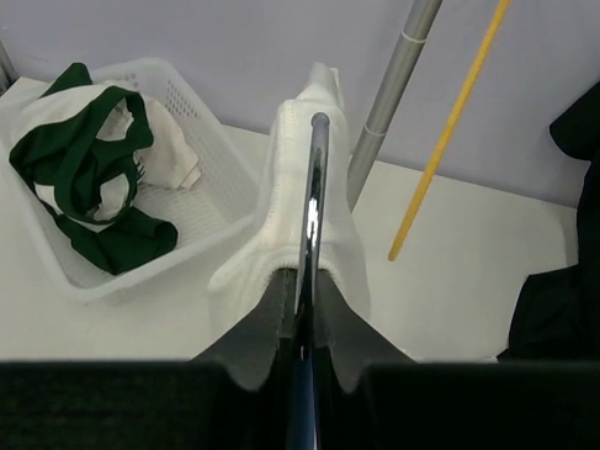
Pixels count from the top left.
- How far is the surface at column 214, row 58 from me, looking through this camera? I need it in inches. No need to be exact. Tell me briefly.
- 28 inches.
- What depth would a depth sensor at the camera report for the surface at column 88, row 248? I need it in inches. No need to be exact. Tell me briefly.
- It's about 24 inches away.
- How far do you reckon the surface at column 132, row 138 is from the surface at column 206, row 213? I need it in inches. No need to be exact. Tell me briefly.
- That's roughly 6 inches.
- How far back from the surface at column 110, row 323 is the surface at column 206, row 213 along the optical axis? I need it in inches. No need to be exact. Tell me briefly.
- By about 4 inches.
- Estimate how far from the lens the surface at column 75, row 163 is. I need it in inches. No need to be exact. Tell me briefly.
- 22 inches, roughly.
